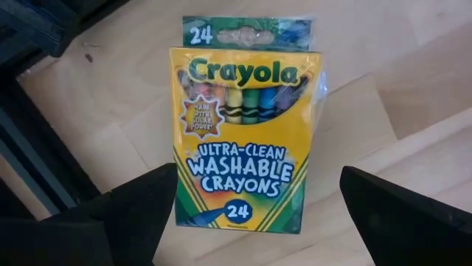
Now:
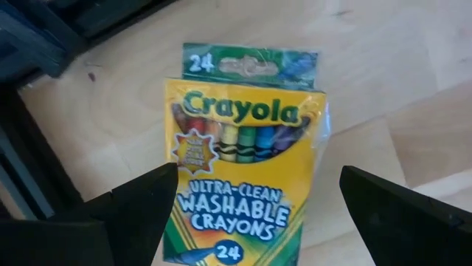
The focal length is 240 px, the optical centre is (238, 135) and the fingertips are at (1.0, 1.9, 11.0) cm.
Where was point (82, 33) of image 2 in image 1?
[77, 10]
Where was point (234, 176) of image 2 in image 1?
[240, 137]
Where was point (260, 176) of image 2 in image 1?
[265, 135]
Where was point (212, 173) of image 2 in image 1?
[219, 136]
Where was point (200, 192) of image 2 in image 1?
[209, 155]
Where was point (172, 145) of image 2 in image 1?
[180, 111]
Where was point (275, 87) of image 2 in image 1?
[274, 50]
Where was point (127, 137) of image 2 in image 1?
[130, 115]
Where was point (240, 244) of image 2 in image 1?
[249, 202]
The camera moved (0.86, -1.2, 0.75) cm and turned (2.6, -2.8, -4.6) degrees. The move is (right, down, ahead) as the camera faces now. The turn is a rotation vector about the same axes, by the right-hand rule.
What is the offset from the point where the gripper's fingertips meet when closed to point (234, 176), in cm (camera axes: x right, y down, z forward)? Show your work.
Same point in image 1: (240, 137)
Lens distortion: small
With the camera's turn undone = (240, 137) rotated by (-2.6, 2.8, 4.6) degrees = (251, 149)
Shift in y = 149 - 176 = -27 px
Pixels from centre = 149 - 135 = 14 px
Depth = (focal length * move down - pixels from centre * move ahead) / shift = (240 * (-1.2) - 14 * 0.75) / (-27) = (-288 - 10.5) / (-27) = -298.5 / (-27) = 11.1 cm
Right of the camera = (x - centre x) * depth / focal length = (234 - 238) * 11.1 / 240 = -0.2 cm
Down from the camera = (y - centre y) * depth / focal length = (176 - 135) * 11.1 / 240 = 1.9 cm
From the fingertips = (right, down, depth) - fingertips = (-0.2, 1.9, 11.1) - (1.0, 1.9, 11.0) = (-1.2, 0.0, 0.1) cm
Between the fingers? yes
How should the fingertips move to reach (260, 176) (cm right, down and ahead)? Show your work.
Same point in image 1: (265, 135)
Lens distortion: small
With the camera's turn undone = (265, 135) rotated by (-2.6, 2.8, 4.6) degrees = (276, 149)
Shift in y = 149 - 176 = -27 px
Pixels from centre = 149 - 135 = 14 px
Depth = (focal length * move down - pixels from centre * move ahead) / shift = (240 * (-1.2) - 14 * 0.75) / (-27) = (-288 - 10.5) / (-27) = -298.5 / (-27) = 11.1 cm
Right of the camera = (x - centre x) * depth / focal length = (260 - 238) * 11.1 / 240 = 1.0 cm
Down from the camera = (y - centre y) * depth / focal length = (176 - 135) * 11.1 / 240 = 1.9 cm
From the fingertips = (right, down, depth) - fingertips = (1.0, 1.9, 11.1) - (1.0, 1.9, 11.0) = (0.0, 0.0, 0.1) cm
Between the fingers? yes
